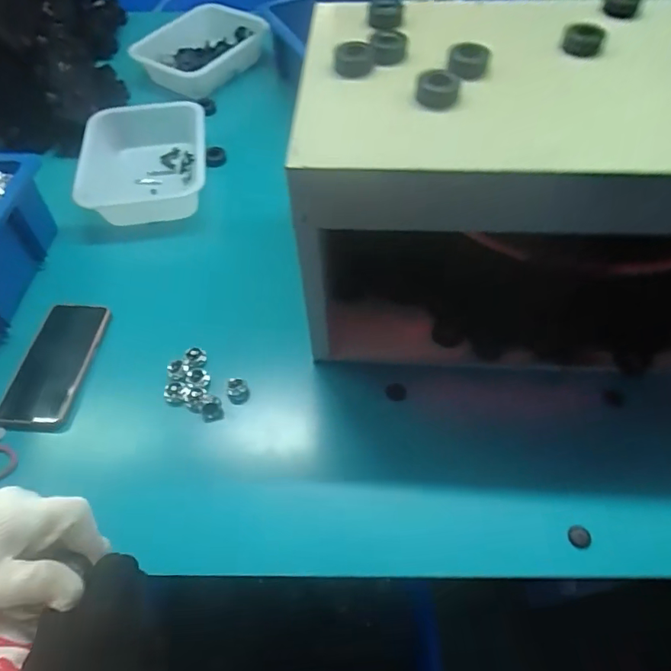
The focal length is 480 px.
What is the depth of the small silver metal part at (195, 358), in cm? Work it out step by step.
Endpoints: (184, 357), (207, 357)
Real size ≈ 2.7 cm
Size in pixels = 207 − 184 = 23 px
Distance = focal length × real size / size in pixels = 480 × 2.7 / 23 = 56.3 cm
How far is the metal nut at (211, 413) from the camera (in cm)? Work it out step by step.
Endpoints: (200, 412), (224, 412)
Real size ≈ 2.6 cm
Size in pixels = 224 − 200 = 24 px
Distance = focal length × real size / size in pixels = 480 × 2.6 / 24 = 52.0 cm
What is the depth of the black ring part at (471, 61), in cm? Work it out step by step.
Endpoints: (447, 61), (489, 61)
Real size ≈ 4.0 cm
Size in pixels = 489 − 447 = 42 px
Distance = focal length × real size / size in pixels = 480 × 4.0 / 42 = 45.7 cm
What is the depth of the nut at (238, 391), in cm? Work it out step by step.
Endpoints: (238, 377), (238, 405)
Real size ≈ 3.1 cm
Size in pixels = 405 − 377 = 28 px
Distance = focal length × real size / size in pixels = 480 × 3.1 / 28 = 53.1 cm
